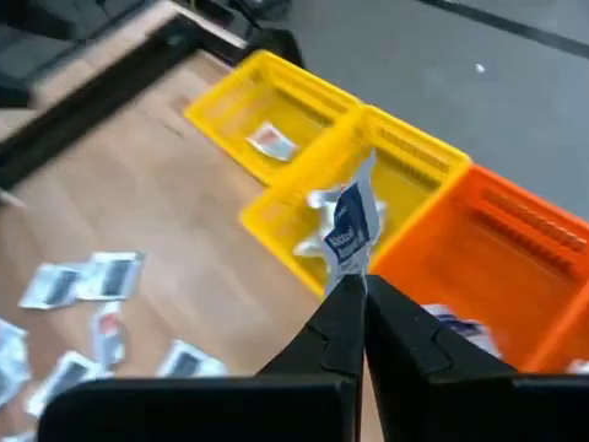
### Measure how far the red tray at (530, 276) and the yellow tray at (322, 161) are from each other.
It's about 19.2 cm.

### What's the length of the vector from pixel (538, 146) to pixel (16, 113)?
My estimate is 147.7 cm.

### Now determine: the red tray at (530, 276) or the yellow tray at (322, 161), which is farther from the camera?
The yellow tray lies farther out.

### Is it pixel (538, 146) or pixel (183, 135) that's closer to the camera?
Pixel (183, 135) is nearer the lens.

